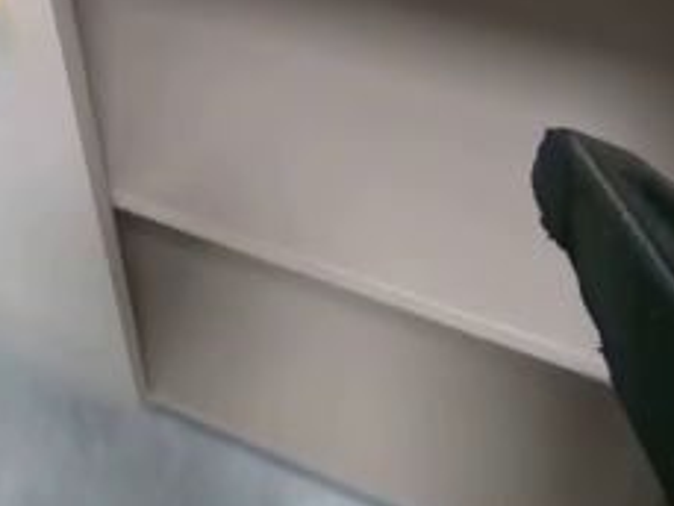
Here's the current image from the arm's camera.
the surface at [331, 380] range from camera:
84 cm
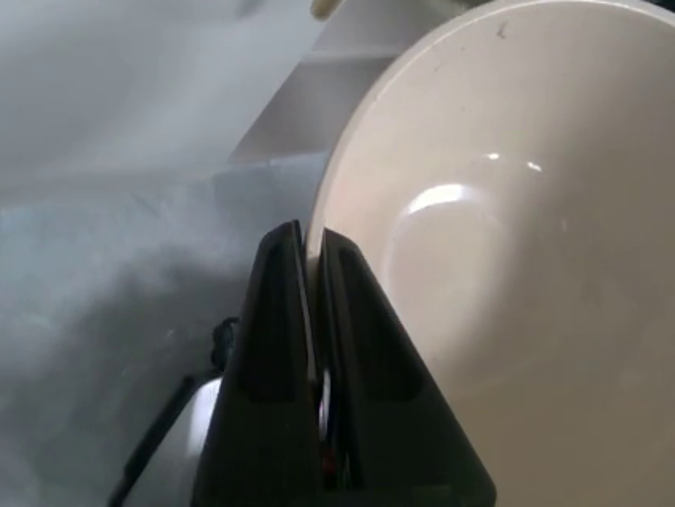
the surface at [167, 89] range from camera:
35 cm
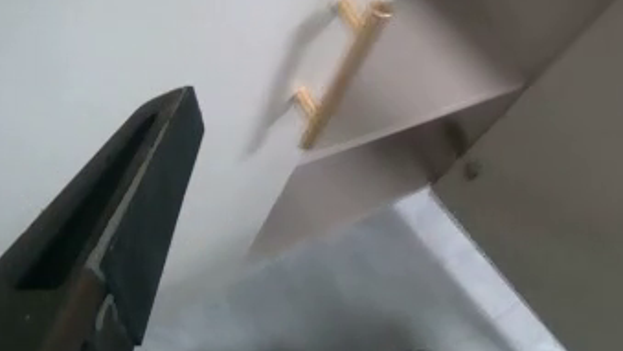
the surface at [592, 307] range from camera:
83 cm
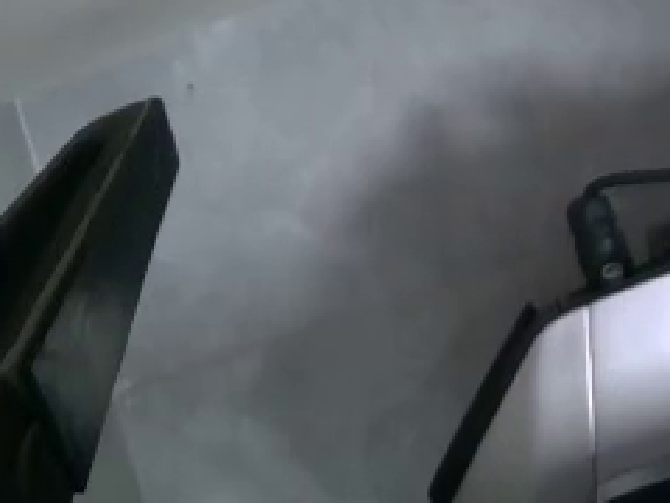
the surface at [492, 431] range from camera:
47 cm
